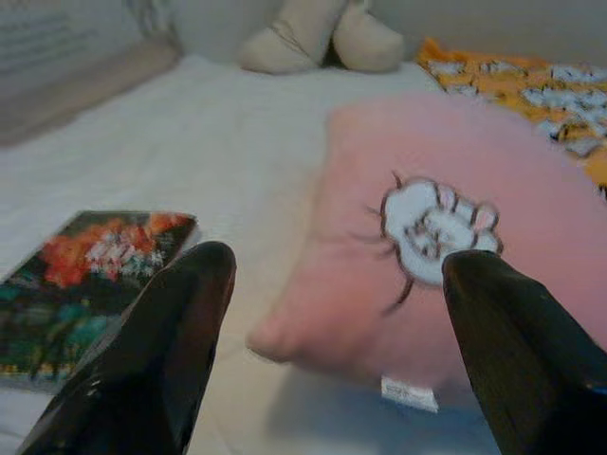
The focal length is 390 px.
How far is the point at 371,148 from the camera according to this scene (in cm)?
30.8

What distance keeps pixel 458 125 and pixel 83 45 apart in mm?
883

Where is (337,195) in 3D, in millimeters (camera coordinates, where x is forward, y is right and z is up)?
(277, 21, 24)

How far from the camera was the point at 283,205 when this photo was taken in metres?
0.48

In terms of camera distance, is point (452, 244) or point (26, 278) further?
point (26, 278)

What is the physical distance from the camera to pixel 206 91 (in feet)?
3.00

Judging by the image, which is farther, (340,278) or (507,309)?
(340,278)

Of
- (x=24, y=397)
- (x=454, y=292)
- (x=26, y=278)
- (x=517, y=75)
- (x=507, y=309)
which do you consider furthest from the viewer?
(x=517, y=75)

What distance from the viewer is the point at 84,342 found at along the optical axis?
29.5 centimetres

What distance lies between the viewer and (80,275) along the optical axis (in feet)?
1.16

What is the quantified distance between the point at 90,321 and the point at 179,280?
0.29 meters

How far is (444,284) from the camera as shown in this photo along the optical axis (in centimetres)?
10.6

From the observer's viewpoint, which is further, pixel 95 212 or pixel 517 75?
pixel 517 75

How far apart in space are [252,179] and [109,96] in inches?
22.22

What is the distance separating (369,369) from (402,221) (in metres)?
0.09

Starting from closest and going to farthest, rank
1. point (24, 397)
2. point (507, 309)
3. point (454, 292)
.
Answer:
point (507, 309), point (454, 292), point (24, 397)

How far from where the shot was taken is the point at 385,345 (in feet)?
0.68

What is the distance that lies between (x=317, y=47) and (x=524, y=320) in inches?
44.90

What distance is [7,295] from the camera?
33.5cm

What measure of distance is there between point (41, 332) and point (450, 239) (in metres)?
0.31

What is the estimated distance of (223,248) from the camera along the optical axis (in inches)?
4.03

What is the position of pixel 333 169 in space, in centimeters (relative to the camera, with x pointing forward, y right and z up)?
(31.3, 2.1, 4.9)

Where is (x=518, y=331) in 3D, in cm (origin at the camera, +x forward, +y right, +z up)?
(6.7, 3.7, -1.8)
